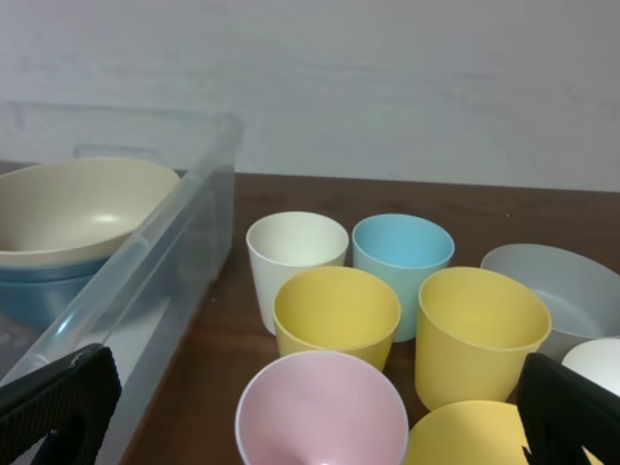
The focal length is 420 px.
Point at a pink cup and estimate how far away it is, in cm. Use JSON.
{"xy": [322, 413], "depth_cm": 23.0}
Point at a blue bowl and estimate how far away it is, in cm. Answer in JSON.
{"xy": [32, 302], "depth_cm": 27.9}
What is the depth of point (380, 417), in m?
0.205
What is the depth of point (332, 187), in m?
0.587
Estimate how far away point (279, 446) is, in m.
0.224
